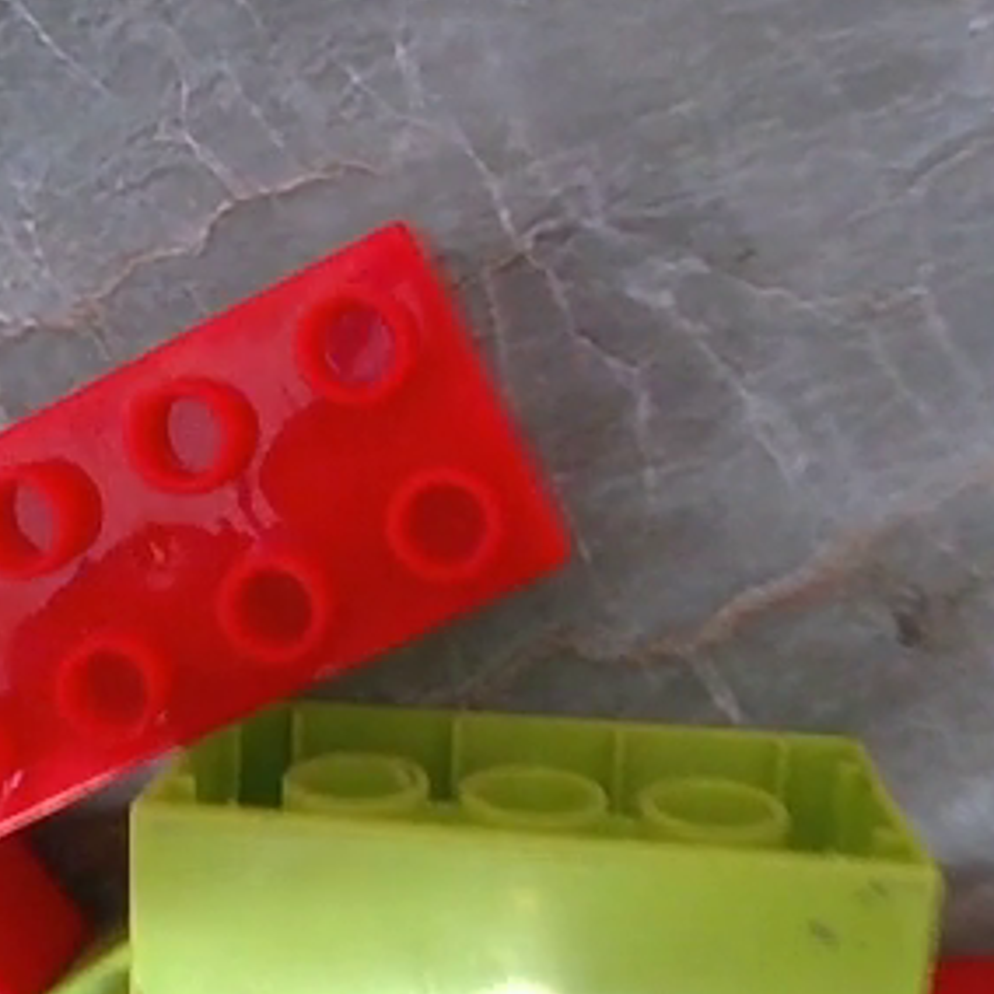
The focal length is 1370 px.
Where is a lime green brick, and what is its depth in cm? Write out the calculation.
Pixel: (533, 894)
Endpoints: (130, 868), (939, 933)
Size in the image = sqrt((939 - 130)^2 + (933 - 868)^2) = 812 px
Physical size: about 6.4 cm
Distance from the camera = focal length * physical size / size in the image = 1370 * 6.4 / 812 = 10.8 cm
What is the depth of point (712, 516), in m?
0.133
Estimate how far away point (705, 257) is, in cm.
12.9
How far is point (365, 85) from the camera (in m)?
0.128
